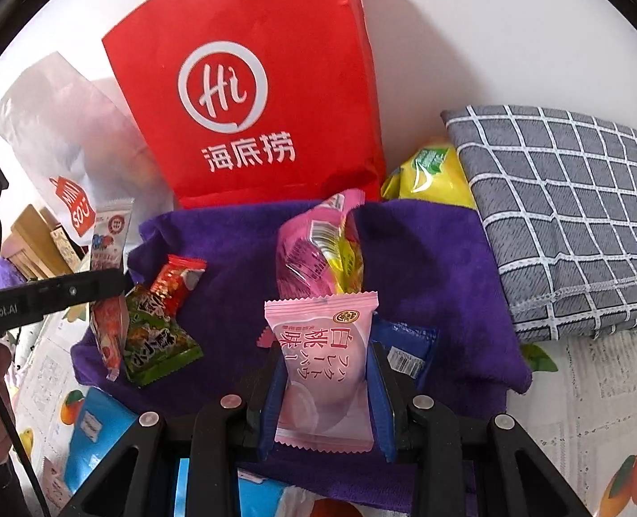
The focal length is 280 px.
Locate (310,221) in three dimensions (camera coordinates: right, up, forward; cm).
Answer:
(-0.5, 2.2, 16.3)

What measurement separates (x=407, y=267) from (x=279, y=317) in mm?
124

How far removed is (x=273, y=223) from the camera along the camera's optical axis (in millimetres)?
258

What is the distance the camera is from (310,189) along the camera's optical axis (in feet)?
0.797

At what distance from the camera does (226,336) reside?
20.1 cm

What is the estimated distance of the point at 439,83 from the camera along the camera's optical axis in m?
0.238

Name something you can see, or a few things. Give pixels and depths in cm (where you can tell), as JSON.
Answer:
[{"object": "small blue pack", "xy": [407, 347], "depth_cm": 15.0}, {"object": "yellow chip bag", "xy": [434, 172], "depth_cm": 22.4}, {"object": "folded grey checked cloth", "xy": [568, 208]}, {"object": "green pack", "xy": [156, 347], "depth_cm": 17.7}, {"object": "blue box", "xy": [93, 432]}, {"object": "pink peach-flavour pack", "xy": [324, 333], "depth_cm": 11.4}]

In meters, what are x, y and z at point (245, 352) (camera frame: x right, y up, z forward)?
(-0.053, -0.067, 0.188)

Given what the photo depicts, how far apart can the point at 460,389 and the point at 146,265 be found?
1.005 feet

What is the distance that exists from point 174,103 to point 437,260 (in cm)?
26.4

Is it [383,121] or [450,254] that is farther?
[383,121]

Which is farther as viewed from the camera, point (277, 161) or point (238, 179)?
point (238, 179)

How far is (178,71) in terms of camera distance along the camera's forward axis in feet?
0.561

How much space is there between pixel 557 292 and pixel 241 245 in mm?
276

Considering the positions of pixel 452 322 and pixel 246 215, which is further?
pixel 246 215

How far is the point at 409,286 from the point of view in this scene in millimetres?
199

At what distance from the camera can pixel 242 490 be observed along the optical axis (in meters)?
0.080

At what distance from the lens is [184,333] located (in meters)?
0.196
